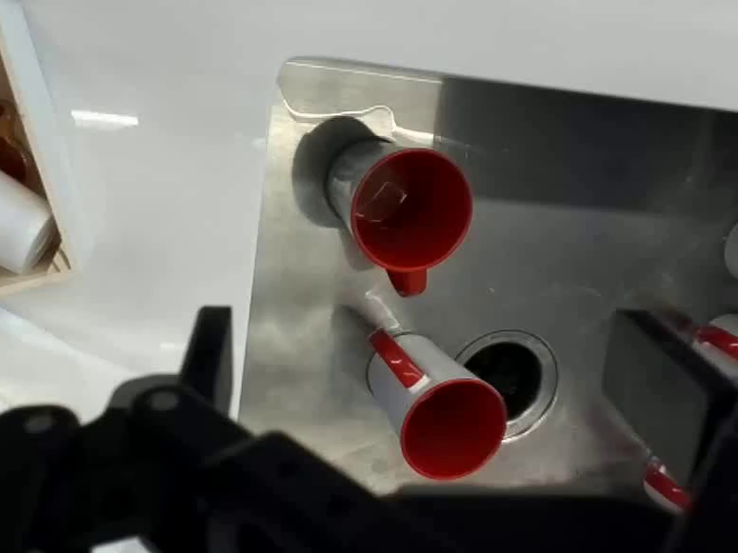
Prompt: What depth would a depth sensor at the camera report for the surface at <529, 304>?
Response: 0.686 metres

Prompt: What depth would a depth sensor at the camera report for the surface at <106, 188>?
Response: 0.372 metres

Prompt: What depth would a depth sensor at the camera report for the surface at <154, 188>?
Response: 0.379 metres

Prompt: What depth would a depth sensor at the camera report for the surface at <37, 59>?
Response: 0.342 metres

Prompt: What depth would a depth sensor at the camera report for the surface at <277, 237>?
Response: 0.597 metres

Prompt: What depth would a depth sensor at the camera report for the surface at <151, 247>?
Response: 0.389 metres

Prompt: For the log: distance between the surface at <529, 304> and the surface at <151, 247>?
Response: 0.407 metres

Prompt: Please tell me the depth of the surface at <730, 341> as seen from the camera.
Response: 0.717 metres

